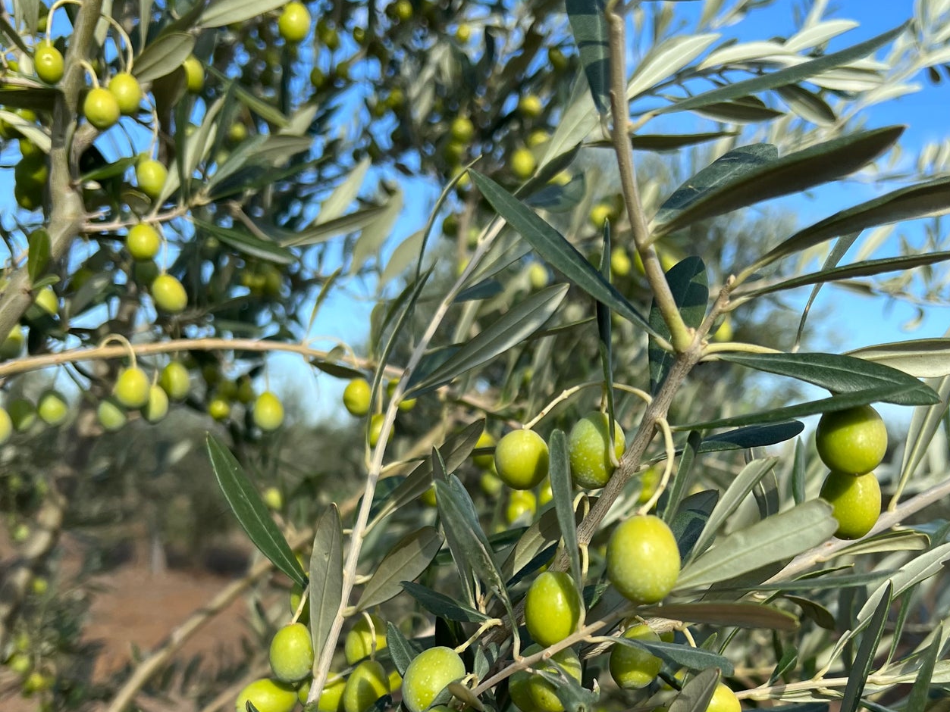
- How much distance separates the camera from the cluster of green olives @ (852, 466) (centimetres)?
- Somewhere near 31.3 centimetres.
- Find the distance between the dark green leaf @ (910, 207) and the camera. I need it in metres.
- Roughly 0.266 metres.
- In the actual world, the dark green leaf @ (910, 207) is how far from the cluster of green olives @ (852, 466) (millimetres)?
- My estimate is 76 millimetres.
